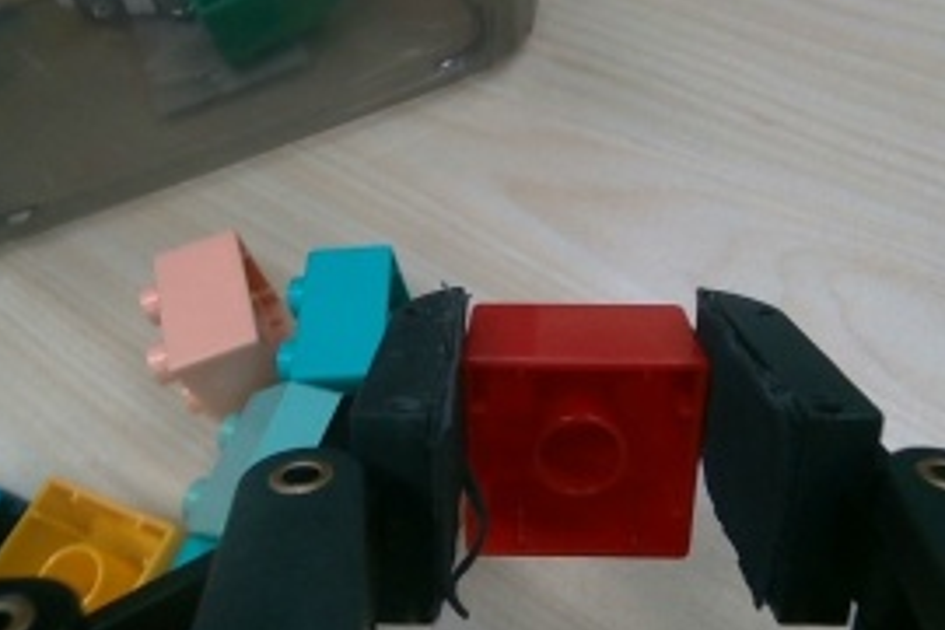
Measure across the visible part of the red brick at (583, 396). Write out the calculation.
True size ≈ 3.4 cm
Edges: (580, 553), (586, 305)
Apparent size = √((586 - 580)² + (553 - 305)²) = 248 px
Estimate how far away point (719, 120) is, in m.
0.221
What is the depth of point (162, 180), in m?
0.221
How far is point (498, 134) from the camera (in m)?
0.224
